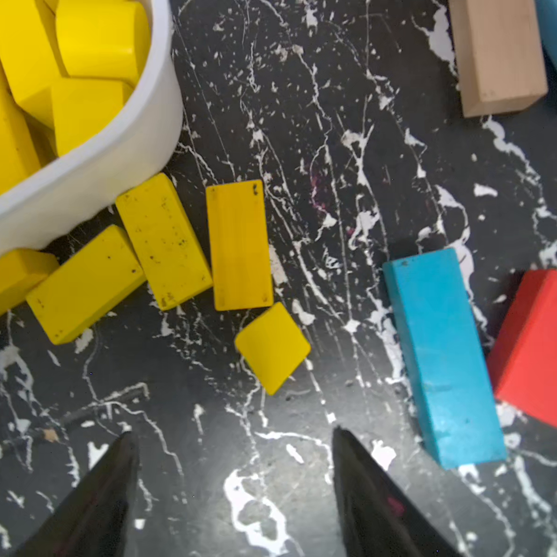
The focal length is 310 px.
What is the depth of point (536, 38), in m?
0.143
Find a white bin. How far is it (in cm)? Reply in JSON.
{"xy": [22, 219], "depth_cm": 12.4}
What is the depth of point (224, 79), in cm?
17.3
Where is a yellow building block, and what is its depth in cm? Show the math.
Position in the image: (149, 205)
Opposite edges: (139, 185), (189, 298)
Size in pixels = √((189 - 139)² + (298 - 185)²) = 124 px
Real size ≈ 6.0 cm
Depth = focal length · real size / size in pixels = 310 · 6.0 / 124 = 15.0 cm
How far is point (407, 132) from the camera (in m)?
0.162
